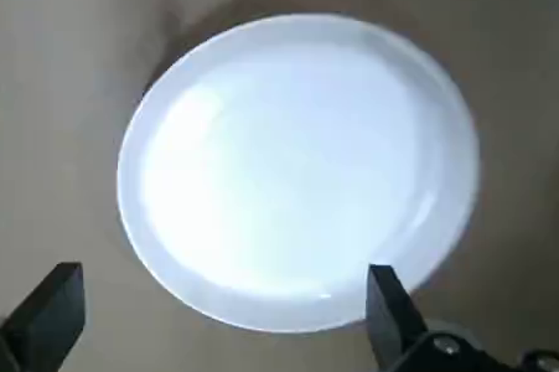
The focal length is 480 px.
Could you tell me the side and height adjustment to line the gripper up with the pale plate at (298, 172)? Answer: 0.031 m to the right / 0.006 m up
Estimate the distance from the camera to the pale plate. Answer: about 0.267 m
